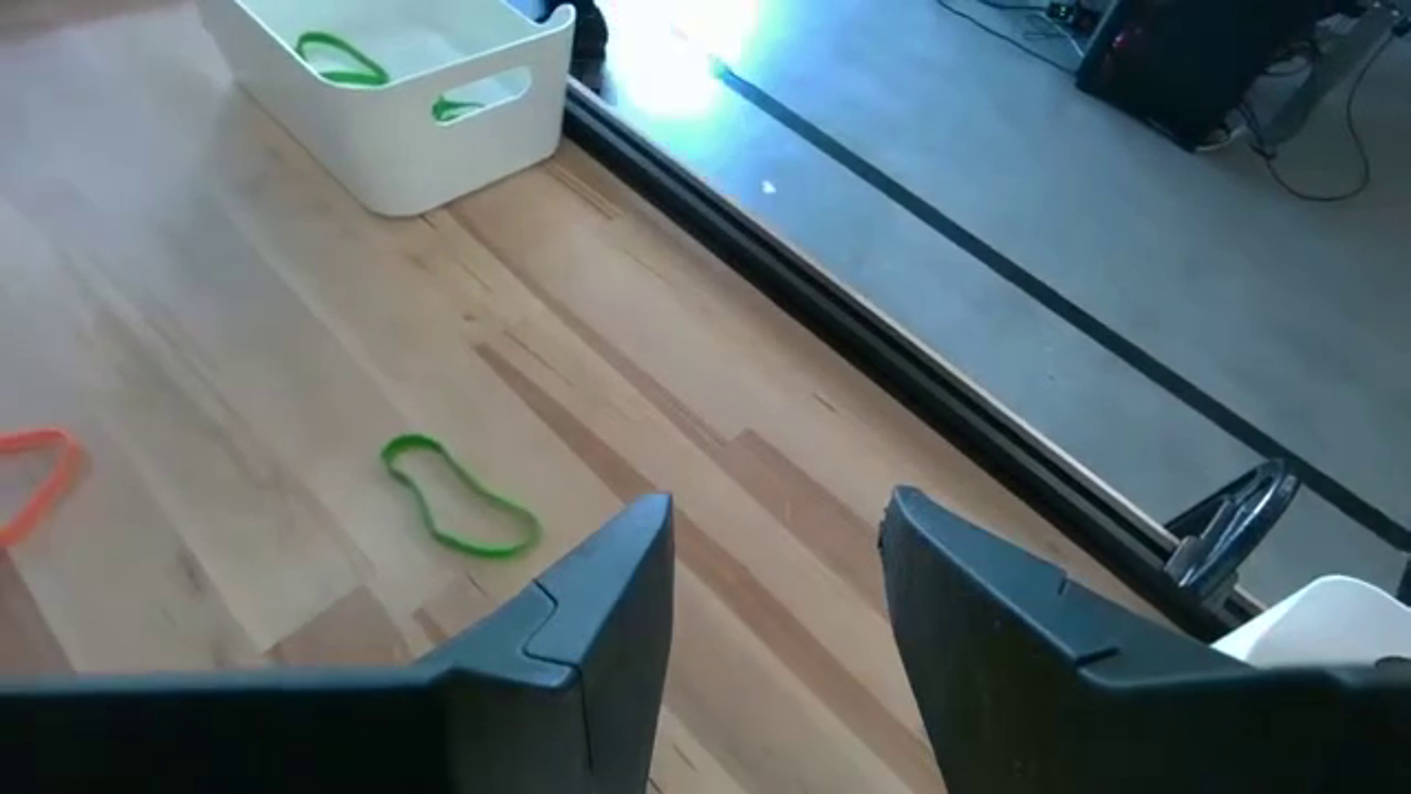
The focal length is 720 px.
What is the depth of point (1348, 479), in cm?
155.7
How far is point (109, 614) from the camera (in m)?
0.246
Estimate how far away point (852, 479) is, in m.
0.329
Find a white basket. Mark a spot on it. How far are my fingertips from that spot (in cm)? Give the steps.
Where the fingertips would meet: pixel (788, 519), depth ≈ 10.9 cm
White basket: pixel (384, 168), depth ≈ 34.8 cm
Ahead = object depth − fingertip depth = 34.8 − 10.9 = 23.9 cm
Right of the fingertips ≈ -17.4 cm
Down from the fingertips ≈ -13.0 cm
Total distance = √(ahead² + right² + down²) = √(23.9² + (-17.4)² + (-13.0)²) = 32.3 cm
